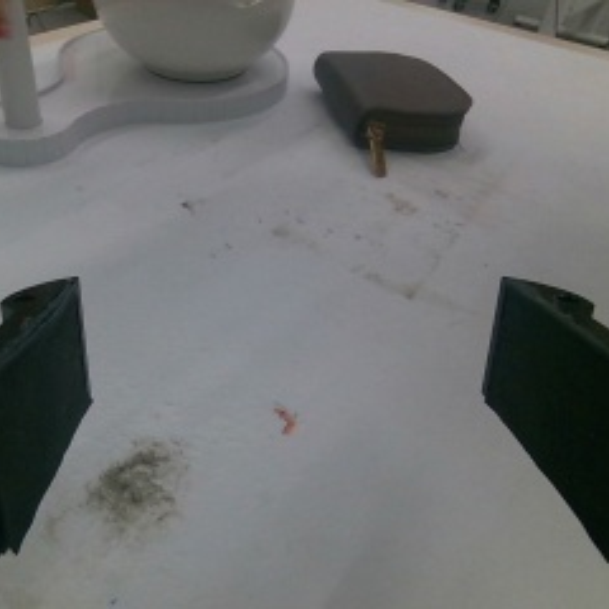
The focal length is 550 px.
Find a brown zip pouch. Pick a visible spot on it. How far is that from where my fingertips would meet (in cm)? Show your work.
Where the fingertips would meet: at (285, 341), depth ≈ 11.4 cm
Brown zip pouch: at (397, 95), depth ≈ 34.9 cm
Forward = object depth - fingertip depth = 34.9 - 11.4 = 23.5 cm
Right of the fingertips ≈ 9.1 cm
Down from the fingertips ≈ -14.1 cm
Straight-line distance = sqrt(forward^2 + right^2 + down^2) = sqrt(23.5^2 + 9.1^2 + (-14.1)^2) = 28.9 cm
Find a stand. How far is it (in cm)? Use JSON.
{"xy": [79, 112], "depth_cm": 32.8}
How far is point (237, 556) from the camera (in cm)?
15.5
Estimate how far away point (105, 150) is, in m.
0.32
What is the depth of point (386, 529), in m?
0.16
